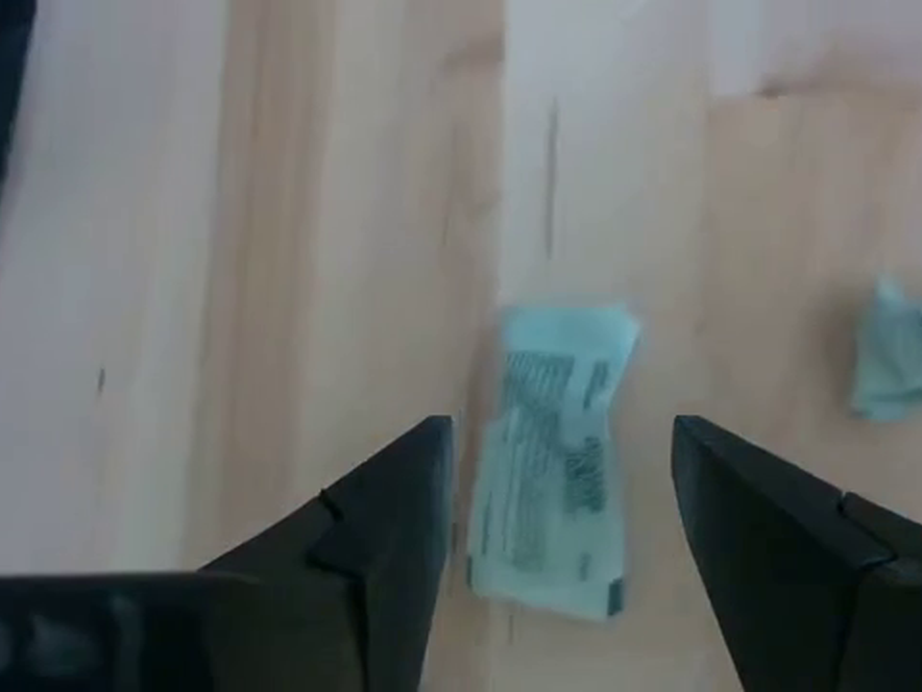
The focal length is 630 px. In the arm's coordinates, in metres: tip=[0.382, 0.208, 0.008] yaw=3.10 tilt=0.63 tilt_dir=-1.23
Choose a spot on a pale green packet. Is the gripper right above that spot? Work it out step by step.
Pale green packet: at (548, 550)
Going straight down, the gripper lands at: (582, 450)
Gap right in the image ≈ -0.007 m
Gap up in the image ≈ -0.018 m
Image right, in the arm's axes = (cos(yaw), sin(yaw)) = (cos(3.10), sin(3.10)) = (-0.999, 0.042)
Image up, in the arm's axes = (-sin(yaw), cos(yaw)) = (-0.042, -0.999)
Move = gap right × image right + gap up × image up = -0.007 × (-0.999, 0.042) + (-0.018) × (-0.042, -0.999) = (0.008, 0.018) m
Goal = tip + move = (0.382, 0.208) + (0.008, 0.018) = (0.390, 0.226) m
Length of the move = √(0.008² + 0.018²) = 0.01970 m
Lined up (within 0.02 m)? 0.01970 < 0.02, so yes
